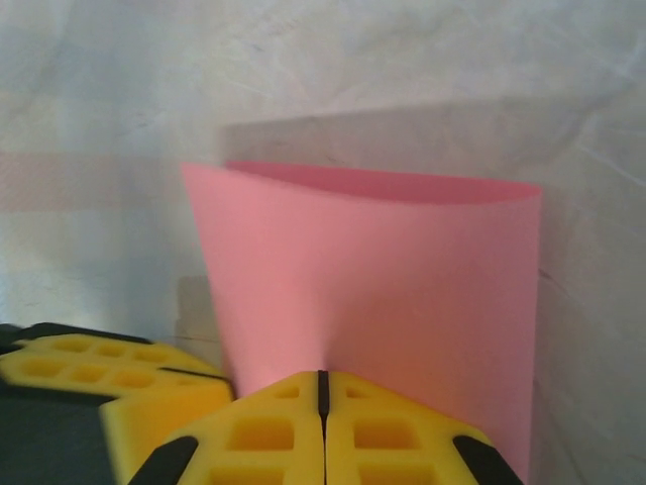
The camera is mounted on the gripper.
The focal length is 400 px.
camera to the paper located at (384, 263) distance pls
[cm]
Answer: The camera is 8.1 cm from the paper located at (384, 263).
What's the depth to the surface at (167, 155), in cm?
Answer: Roughly 14.0 cm from the viewpoint.
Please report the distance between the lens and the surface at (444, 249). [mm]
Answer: Approximately 73 mm.
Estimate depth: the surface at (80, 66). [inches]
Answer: The depth is 6.9 in.
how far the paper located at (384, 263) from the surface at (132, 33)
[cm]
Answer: Around 13.2 cm.
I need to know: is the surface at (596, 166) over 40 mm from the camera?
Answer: yes
